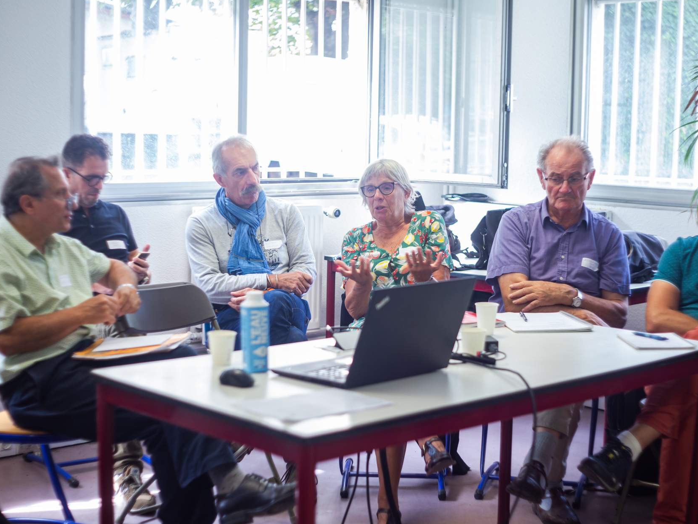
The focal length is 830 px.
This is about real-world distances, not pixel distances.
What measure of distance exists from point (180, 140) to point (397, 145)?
1.34 meters

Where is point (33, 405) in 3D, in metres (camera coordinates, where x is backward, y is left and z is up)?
(-2.51, 0.94, -0.43)

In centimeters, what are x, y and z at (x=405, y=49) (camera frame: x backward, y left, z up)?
(-493, -34, 126)

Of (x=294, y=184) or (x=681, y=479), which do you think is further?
(x=294, y=184)

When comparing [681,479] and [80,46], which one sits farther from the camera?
[80,46]

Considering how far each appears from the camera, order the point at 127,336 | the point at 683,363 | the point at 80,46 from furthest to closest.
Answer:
1. the point at 80,46
2. the point at 127,336
3. the point at 683,363

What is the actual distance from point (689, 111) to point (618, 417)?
1.94m

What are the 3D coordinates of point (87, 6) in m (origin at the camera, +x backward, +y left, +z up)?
(-3.93, 1.22, 1.19)

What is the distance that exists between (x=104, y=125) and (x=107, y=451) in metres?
2.40

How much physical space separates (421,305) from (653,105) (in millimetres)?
3202

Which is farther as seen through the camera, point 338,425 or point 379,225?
point 379,225

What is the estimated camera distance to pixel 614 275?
10.5ft

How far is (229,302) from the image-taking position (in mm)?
3561

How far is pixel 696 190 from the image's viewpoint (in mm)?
3692

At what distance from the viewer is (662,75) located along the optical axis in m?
4.45

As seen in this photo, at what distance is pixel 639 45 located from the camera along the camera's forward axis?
4548mm

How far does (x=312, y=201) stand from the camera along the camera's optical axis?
4.81m

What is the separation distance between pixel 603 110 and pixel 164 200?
8.22 ft

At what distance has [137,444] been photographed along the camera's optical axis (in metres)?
3.32

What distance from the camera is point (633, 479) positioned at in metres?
3.20

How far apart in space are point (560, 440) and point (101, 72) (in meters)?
2.71

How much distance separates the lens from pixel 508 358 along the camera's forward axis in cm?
216

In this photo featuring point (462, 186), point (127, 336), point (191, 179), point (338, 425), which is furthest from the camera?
point (462, 186)
